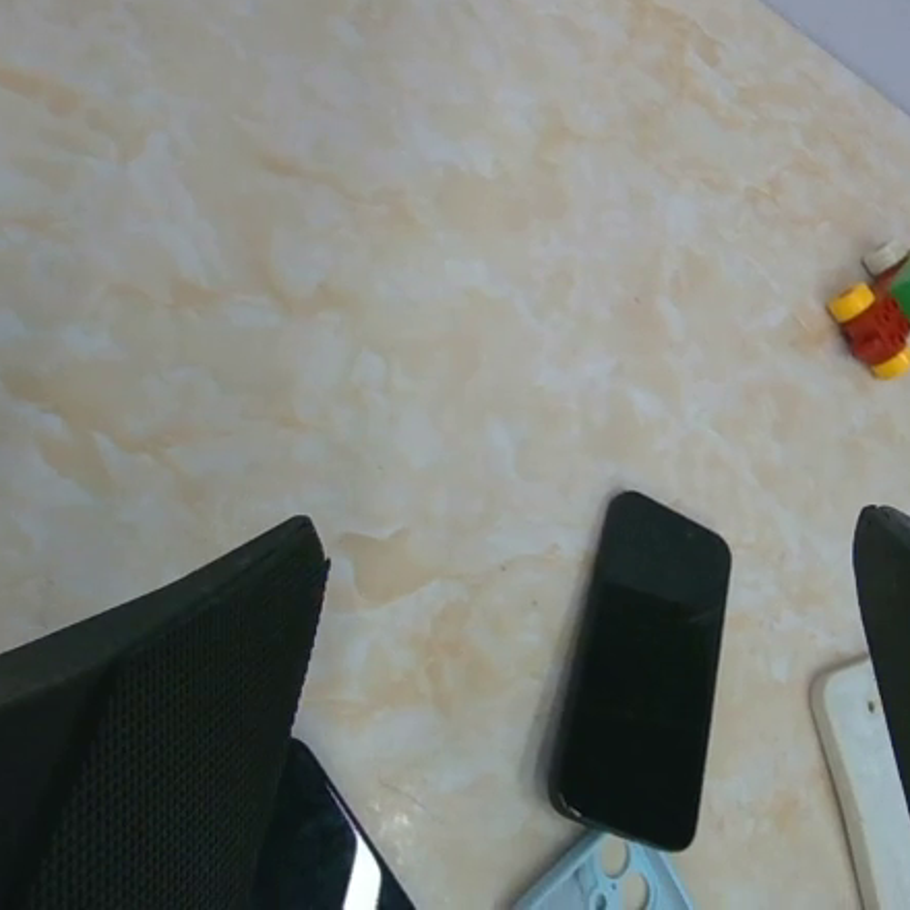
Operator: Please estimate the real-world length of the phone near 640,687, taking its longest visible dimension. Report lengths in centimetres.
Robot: about 14.2 cm
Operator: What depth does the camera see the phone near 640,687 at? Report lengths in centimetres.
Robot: about 37.8 cm
